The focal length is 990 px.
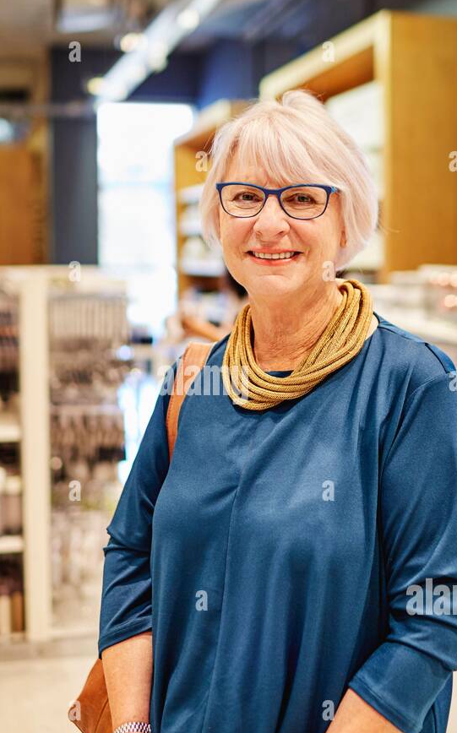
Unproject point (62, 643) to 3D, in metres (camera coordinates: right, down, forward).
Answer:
(-0.68, 1.15, 4.03)

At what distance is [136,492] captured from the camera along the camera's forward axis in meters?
1.41

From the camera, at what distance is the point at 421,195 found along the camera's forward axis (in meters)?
6.11

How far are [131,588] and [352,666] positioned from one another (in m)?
0.36

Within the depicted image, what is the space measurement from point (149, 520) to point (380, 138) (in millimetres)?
4974

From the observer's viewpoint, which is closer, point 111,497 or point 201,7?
point 111,497

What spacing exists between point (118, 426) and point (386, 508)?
117 inches

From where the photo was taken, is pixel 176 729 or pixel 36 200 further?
pixel 36 200

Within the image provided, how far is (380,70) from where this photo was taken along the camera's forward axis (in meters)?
5.98

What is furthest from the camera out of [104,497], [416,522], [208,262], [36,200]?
[36,200]

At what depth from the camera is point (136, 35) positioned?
370 inches

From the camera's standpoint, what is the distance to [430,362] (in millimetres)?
1236

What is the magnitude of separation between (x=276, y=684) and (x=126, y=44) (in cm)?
931

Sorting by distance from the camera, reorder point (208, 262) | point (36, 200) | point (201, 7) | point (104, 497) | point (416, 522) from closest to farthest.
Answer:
point (416, 522) → point (104, 497) → point (201, 7) → point (208, 262) → point (36, 200)

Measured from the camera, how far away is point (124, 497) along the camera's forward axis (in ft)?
4.73

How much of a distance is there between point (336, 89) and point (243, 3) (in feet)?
12.5

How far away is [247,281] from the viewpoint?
132 cm

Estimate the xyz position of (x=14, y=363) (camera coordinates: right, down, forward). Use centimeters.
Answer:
(-91, -1, 420)

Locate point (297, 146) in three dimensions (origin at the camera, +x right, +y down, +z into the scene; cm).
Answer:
(9, -28, 127)

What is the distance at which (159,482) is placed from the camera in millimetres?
1414

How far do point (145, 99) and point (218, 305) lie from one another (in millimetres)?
6599

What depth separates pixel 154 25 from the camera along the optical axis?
8932 mm

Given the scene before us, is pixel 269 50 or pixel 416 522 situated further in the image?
pixel 269 50
